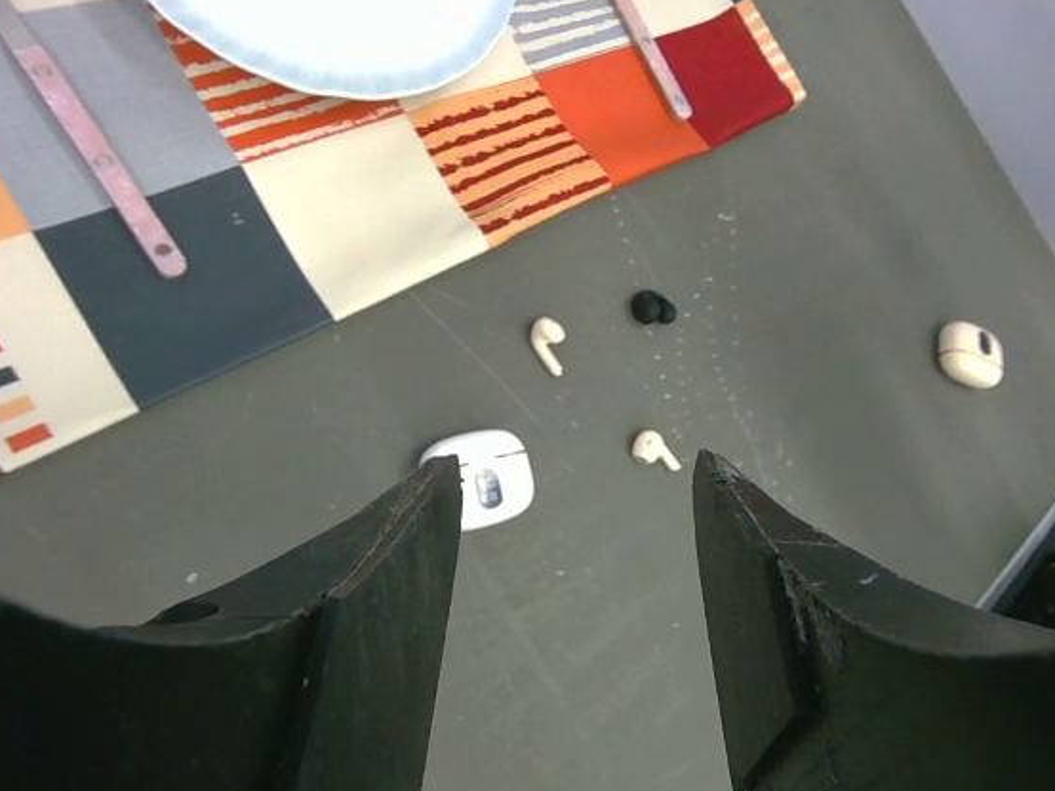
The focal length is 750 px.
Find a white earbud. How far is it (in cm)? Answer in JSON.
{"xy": [545, 334], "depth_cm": 39.9}
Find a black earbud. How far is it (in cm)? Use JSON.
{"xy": [650, 305], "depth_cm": 43.2}
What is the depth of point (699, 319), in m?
0.460
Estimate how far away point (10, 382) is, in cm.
29.5
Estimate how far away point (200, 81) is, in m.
0.359
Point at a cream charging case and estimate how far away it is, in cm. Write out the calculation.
Pixel: (494, 464)
Opposite edges: (466, 435), (498, 523)
Size in pixels = √((498 - 466)² + (523 - 435)²) = 94 px
Real size ≈ 4.4 cm
Depth = focal length × real size / size in pixels = 750 × 4.4 / 94 = 35.1 cm
